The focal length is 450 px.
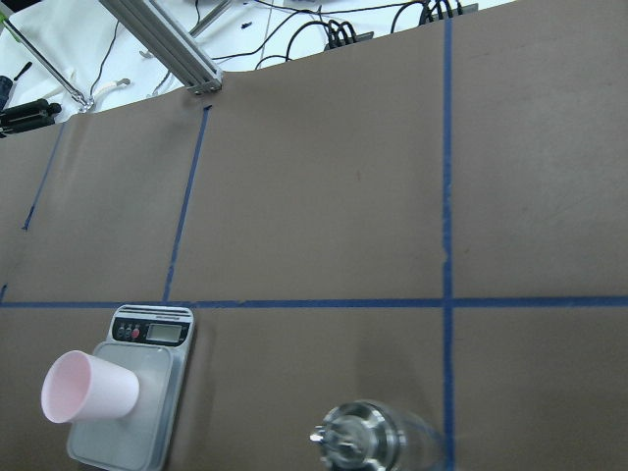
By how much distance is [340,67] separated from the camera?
674 mm

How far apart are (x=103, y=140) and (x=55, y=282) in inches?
11.06

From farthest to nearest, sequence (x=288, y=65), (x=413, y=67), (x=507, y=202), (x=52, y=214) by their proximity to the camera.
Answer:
(x=52, y=214), (x=288, y=65), (x=413, y=67), (x=507, y=202)

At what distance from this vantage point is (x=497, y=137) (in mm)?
523

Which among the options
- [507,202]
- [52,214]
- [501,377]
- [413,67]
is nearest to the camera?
[501,377]

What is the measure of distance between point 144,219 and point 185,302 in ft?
0.608

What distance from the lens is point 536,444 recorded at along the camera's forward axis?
1.299 feet

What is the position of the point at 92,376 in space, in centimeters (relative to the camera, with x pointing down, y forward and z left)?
(15.5, 49.4, 24.2)

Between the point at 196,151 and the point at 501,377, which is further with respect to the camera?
the point at 196,151

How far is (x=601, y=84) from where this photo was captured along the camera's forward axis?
494 mm

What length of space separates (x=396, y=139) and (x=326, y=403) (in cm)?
33.1

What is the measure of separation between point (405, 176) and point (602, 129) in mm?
211

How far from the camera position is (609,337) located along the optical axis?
0.403m

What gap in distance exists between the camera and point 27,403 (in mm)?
682

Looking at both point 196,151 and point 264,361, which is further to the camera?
point 196,151

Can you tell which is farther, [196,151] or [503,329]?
[196,151]

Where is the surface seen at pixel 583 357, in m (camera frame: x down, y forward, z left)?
(0.111, 0.406, -0.240)

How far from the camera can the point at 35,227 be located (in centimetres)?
85.7

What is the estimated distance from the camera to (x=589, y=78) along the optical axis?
503 millimetres

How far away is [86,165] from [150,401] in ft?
1.690

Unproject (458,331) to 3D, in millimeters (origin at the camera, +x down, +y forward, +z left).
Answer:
(98, 459, -145)

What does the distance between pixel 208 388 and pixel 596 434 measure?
16.11 inches

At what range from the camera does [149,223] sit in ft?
2.367
